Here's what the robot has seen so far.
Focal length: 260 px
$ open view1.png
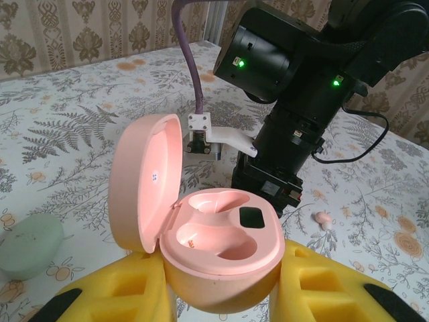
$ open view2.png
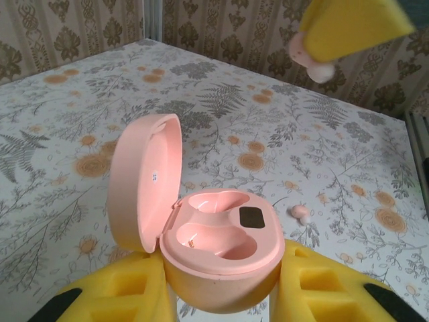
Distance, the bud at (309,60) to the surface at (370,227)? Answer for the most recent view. Roughly 287 mm.
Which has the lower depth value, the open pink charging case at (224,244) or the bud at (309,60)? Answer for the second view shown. The open pink charging case, I think.
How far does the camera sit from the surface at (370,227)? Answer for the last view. Somewhere near 330 mm.
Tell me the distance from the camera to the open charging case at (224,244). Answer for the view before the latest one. 85 mm.
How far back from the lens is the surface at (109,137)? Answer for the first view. Roughly 395 mm.
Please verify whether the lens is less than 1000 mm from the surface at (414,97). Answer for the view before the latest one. yes
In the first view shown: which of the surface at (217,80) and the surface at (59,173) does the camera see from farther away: The surface at (217,80), by depth.
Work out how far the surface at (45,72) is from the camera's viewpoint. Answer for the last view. Roughly 513 mm.
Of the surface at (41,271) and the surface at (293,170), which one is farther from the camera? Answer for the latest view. The surface at (293,170) is farther.
